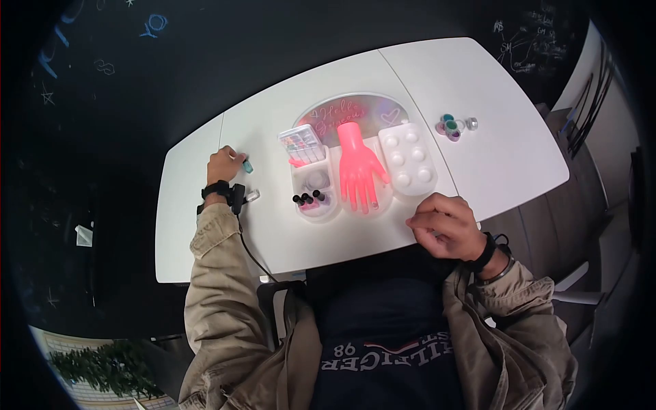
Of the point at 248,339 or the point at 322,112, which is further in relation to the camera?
the point at 322,112

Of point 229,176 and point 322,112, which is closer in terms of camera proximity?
point 322,112

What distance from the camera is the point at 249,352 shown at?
0.226 m

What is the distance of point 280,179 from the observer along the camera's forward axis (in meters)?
0.502

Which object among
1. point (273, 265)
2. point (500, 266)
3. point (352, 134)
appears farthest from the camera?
point (273, 265)

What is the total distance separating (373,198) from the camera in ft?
1.182

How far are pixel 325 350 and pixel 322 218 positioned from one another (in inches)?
10.20

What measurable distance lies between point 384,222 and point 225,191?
0.337 meters

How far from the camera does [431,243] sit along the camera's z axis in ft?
0.880

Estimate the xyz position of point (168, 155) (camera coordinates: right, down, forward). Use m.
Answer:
(-0.714, -0.205, 0.752)

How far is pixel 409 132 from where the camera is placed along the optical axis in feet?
1.274

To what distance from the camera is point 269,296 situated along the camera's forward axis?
0.439m

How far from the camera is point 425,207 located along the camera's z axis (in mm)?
261

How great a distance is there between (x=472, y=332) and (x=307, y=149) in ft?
1.357

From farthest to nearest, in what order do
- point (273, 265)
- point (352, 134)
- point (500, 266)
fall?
point (273, 265) > point (352, 134) > point (500, 266)

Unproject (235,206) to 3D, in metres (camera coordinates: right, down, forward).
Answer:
(-0.203, 0.015, 0.451)

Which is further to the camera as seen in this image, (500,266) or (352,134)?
(352,134)

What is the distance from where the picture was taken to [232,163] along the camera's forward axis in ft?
1.547

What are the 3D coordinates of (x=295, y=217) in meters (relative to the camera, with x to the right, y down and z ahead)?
(-0.065, 0.037, 0.461)

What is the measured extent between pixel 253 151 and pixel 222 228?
27.5cm

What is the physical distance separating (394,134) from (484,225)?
90.2 centimetres

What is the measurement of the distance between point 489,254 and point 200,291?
0.475 meters

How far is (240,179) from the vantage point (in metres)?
0.530
